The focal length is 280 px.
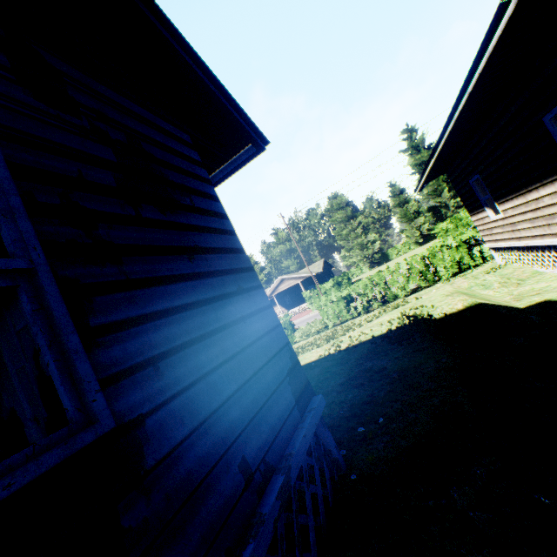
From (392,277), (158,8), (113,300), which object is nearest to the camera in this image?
(113,300)

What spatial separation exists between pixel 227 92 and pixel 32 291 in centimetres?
327

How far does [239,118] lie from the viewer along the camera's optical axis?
3744 millimetres

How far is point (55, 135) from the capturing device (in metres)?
1.70

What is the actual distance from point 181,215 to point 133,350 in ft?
4.46

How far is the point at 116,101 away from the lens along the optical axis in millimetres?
2418

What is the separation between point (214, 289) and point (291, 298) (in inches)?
1893

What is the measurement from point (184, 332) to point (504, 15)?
4.81 meters

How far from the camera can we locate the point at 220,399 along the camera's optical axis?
1.86m

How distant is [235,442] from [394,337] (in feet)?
17.5

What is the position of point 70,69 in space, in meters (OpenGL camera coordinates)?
(-1.57, 1.58, -2.11)

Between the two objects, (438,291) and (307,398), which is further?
(438,291)

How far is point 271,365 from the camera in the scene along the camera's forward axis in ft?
8.52

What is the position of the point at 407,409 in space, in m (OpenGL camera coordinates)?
(1.58, -1.60, -3.41)

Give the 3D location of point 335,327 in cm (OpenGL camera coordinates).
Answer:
(313, -270, -1527)

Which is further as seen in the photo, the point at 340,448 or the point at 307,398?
the point at 340,448

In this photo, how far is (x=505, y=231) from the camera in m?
9.20

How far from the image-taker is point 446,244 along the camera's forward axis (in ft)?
46.4

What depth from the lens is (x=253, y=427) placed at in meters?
2.01

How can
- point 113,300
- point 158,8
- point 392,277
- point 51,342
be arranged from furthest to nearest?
point 392,277, point 158,8, point 113,300, point 51,342

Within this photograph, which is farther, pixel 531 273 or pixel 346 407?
pixel 531 273

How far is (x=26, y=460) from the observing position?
39.2 inches

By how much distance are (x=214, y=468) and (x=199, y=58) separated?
3821mm
